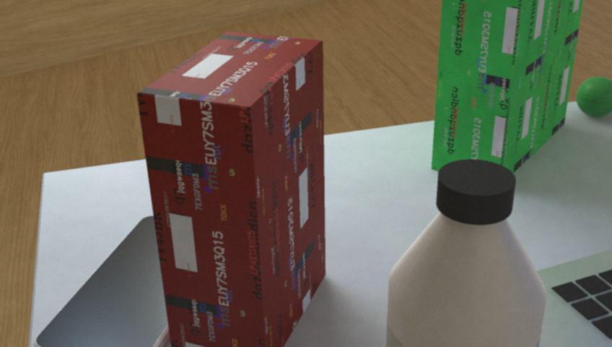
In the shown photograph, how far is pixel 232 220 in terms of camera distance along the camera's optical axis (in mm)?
402

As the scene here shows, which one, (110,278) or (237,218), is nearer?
(237,218)

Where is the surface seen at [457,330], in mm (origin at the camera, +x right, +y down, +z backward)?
(59, 61, -296)

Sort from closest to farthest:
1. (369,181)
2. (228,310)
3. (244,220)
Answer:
(244,220) → (228,310) → (369,181)

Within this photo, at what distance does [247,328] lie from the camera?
17.11 inches

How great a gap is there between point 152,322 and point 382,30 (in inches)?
115.92

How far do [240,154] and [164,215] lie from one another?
0.218ft

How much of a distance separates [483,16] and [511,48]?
3.2cm

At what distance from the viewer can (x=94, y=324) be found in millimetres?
480

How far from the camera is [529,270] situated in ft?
1.01

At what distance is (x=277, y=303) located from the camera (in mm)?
445

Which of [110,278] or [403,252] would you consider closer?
[110,278]

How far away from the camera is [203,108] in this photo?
376 mm

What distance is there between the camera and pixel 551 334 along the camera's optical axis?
1.497 feet

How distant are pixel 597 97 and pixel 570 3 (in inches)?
4.69

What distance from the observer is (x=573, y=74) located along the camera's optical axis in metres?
2.79

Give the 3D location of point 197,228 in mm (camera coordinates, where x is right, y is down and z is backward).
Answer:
(-59, 30, -413)
